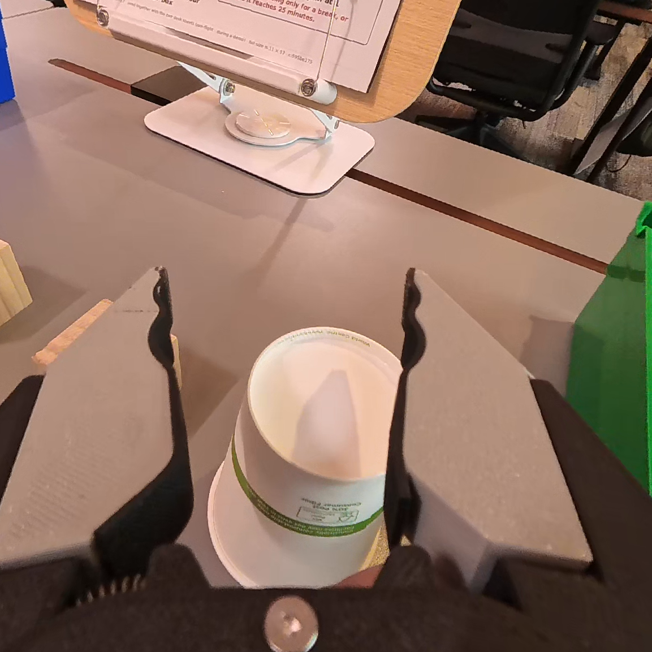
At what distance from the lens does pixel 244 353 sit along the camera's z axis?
30.1 centimetres

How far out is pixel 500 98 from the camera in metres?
1.79

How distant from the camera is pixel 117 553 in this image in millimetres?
63

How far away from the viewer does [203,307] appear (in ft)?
1.05

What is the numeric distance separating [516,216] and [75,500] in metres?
0.49

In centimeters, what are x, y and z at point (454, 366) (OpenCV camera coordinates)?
(2.6, 0.8, 9.6)

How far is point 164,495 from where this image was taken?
68 mm

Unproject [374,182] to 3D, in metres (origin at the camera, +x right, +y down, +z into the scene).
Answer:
(0.047, -0.150, 0.473)

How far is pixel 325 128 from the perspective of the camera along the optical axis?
0.52 m

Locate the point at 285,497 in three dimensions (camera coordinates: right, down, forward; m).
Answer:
(-0.014, 0.056, 0.151)

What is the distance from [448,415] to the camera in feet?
0.28

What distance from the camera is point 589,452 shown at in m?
0.08

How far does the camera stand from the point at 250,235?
0.38m
